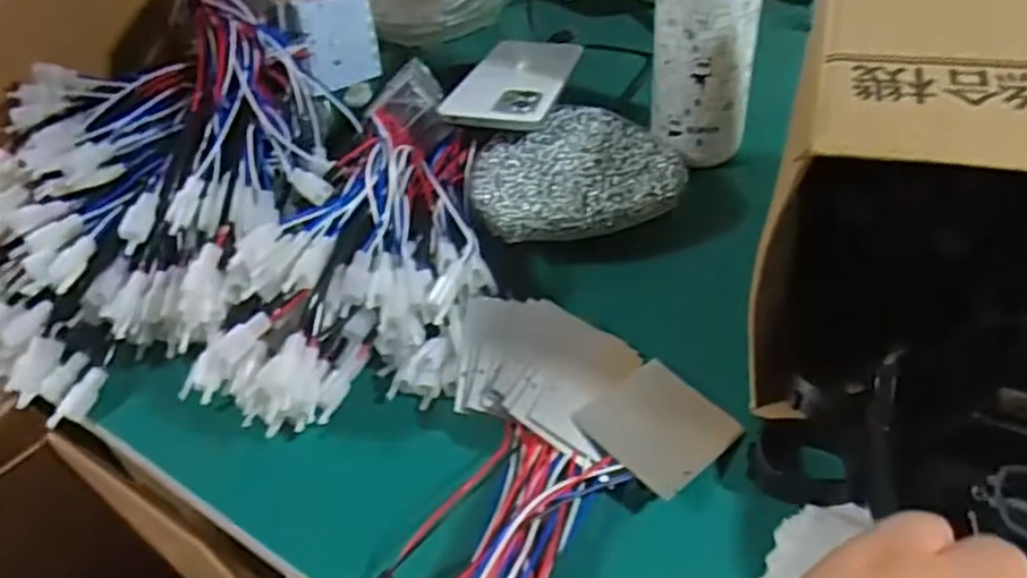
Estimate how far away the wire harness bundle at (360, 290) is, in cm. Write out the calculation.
Edges: (429, 69), (265, 436)
Real size across the line of sight: about 22.6 cm
Apparent size = sqrt((429 - 265)^2 + (436 - 69)^2) = 402 px
Focal length: about 770 px
Distance = focal length * real size / apparent size = 770 * 22.6 / 402 = 43.3 cm
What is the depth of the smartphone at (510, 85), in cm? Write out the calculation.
Edges: (437, 111), (582, 47)
Real size across the line of sight: about 10.8 cm
Apparent size = sqrt((582 - 437)^2 + (111 - 47)^2) = 158 px
Distance = focal length * real size / apparent size = 770 * 10.8 / 158 = 52.6 cm
